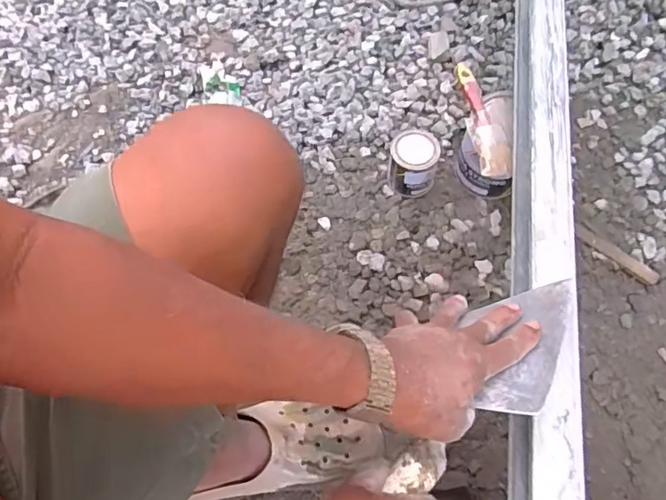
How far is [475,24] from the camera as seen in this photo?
103.2 centimetres

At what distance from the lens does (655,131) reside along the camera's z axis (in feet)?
3.003

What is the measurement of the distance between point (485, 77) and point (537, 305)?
604 mm

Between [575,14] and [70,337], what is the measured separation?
1.060m

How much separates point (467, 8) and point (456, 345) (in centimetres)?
85.0

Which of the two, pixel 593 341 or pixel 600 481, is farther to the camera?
pixel 593 341

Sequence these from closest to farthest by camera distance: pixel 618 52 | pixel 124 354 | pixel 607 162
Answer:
pixel 124 354, pixel 607 162, pixel 618 52

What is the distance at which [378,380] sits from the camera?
352 millimetres

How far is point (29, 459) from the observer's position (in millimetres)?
351

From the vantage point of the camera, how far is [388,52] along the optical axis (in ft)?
3.340

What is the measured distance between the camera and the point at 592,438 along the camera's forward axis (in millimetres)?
723

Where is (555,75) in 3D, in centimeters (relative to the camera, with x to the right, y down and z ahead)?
(26.2, -20.5, 64.1)

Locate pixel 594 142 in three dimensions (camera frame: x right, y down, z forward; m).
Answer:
(0.432, -0.178, 0.903)

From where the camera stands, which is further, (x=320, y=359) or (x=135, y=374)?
(x=320, y=359)

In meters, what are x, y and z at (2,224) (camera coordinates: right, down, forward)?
(-0.148, -0.011, 0.245)

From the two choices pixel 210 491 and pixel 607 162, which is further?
pixel 607 162

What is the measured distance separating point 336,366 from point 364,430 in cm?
36.4

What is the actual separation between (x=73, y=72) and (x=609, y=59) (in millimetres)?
970

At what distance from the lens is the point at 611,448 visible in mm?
716

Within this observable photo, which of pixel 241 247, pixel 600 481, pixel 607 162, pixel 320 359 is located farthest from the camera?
pixel 607 162

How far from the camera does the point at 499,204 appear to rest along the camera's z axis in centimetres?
85.7

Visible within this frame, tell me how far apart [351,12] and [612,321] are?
2.410 ft

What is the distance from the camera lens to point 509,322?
0.463 meters
